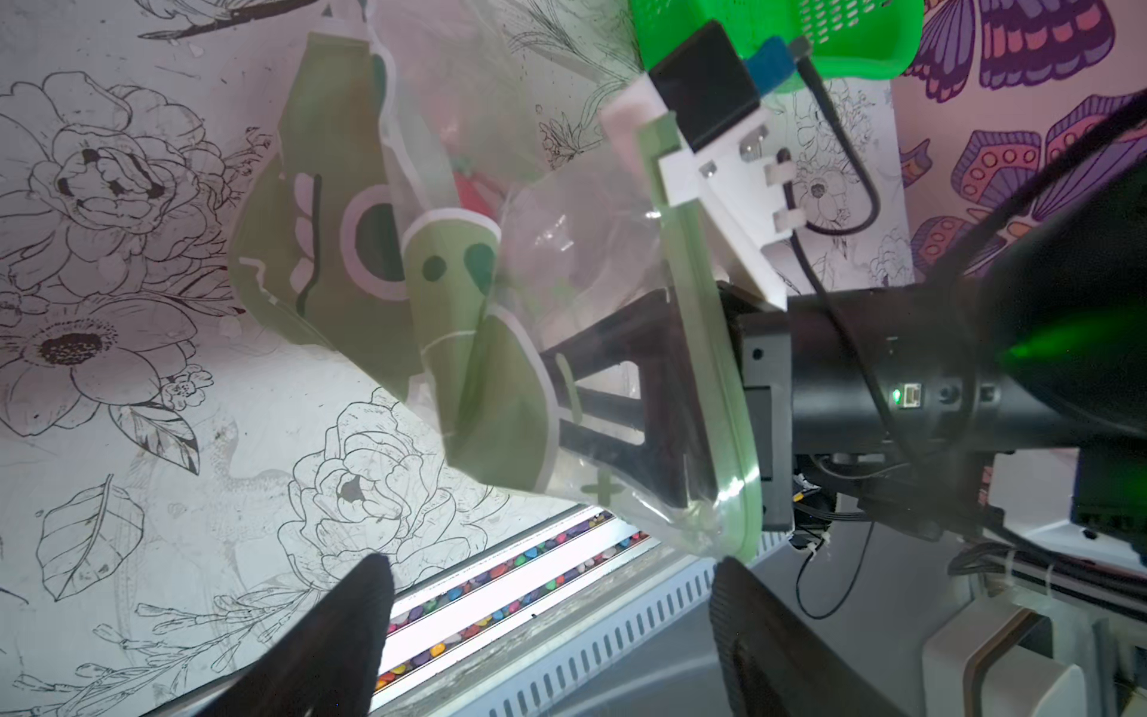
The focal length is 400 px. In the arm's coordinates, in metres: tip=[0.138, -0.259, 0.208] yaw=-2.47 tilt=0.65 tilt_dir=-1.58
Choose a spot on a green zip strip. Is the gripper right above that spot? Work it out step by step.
Green zip strip: pixel (659, 140)
Going straight down, the gripper lands at: (429, 436)
Gap right in the picture ~ 0.041 m
Gap up in the picture ~ 0.112 m
Picture right, in the arm's axes = (cos(yaw), sin(yaw)) = (cos(-2.47), sin(-2.47)) = (-0.783, -0.622)
Picture up, in the arm's axes = (-sin(yaw), cos(yaw)) = (0.622, -0.783)
Move = gap right * picture right + gap up * picture up = 0.041 * (-0.783, -0.622) + 0.112 * (0.622, -0.783) = (0.038, -0.113) m
Target = tip + move = (0.138, -0.259) + (0.038, -0.113) = (0.176, -0.372) m
Distance to move = sqrt(0.038**2 + (-0.113)**2) = 0.119 m
Lined up (within 0.02 m)? 0.119 >= 0.02, so no
